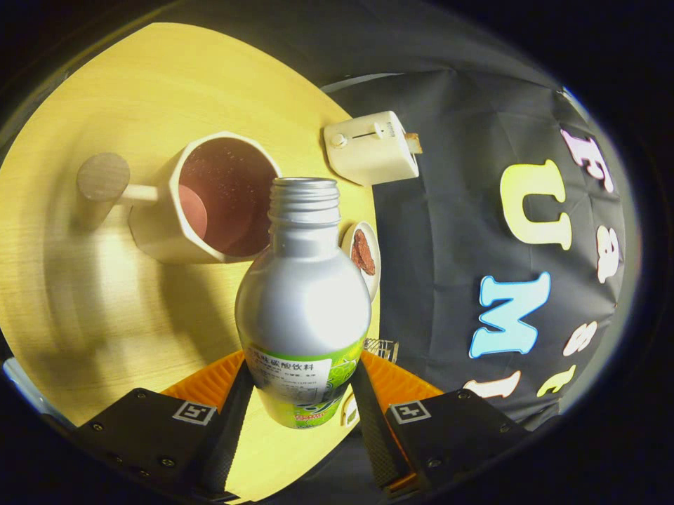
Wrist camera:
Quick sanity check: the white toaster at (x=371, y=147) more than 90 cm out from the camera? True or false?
False

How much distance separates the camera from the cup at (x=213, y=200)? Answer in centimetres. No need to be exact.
19 cm or so.

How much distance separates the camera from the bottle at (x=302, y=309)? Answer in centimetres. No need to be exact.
I'd say 8 cm.

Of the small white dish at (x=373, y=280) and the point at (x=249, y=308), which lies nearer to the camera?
The point at (x=249, y=308) is closer to the camera.

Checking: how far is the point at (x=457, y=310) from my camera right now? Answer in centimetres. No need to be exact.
67 cm, roughly.

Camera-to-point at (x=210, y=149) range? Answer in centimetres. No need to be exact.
13 cm, roughly.

